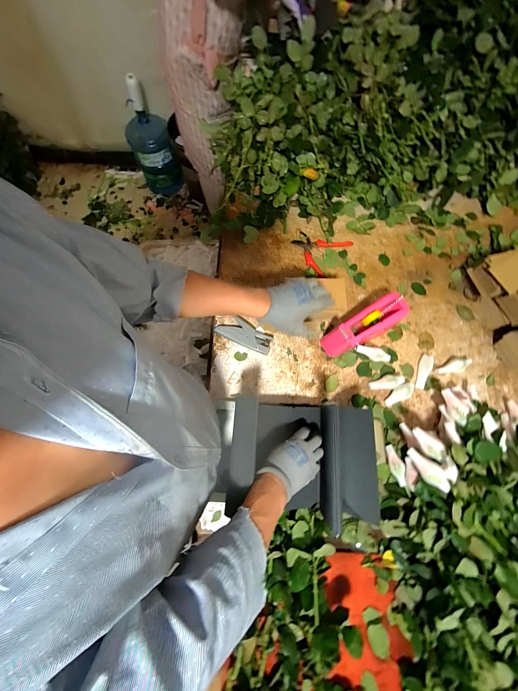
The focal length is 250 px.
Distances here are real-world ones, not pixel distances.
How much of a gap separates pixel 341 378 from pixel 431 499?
0.301m

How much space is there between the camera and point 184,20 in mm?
737

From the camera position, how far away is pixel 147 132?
135.0cm

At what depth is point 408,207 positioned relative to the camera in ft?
2.572

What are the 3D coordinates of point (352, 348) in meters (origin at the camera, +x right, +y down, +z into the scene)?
(0.251, 0.007, 0.671)

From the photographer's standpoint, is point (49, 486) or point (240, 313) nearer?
point (49, 486)

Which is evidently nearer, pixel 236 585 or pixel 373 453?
pixel 236 585

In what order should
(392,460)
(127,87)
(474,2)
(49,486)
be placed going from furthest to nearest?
(127,87) → (474,2) → (392,460) → (49,486)

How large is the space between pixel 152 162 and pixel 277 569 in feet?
6.179

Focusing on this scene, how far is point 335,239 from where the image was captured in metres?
0.746

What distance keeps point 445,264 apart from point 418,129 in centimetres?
37.8

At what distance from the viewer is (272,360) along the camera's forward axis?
2.170ft

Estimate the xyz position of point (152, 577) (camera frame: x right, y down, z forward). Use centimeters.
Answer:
(-10.4, 22.7, 24.4)

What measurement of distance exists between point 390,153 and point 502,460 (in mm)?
847

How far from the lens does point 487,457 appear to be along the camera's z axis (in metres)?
0.491

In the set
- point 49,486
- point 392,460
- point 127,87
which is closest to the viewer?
point 49,486

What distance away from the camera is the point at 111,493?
0.198 meters

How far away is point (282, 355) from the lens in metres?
0.670

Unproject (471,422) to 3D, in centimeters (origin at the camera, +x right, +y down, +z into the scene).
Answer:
(45.0, 16.3, 52.9)

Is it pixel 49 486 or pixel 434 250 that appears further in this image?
pixel 434 250

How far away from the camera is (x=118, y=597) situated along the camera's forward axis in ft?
0.659

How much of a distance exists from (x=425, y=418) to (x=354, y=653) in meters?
0.477

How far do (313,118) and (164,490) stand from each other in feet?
3.089
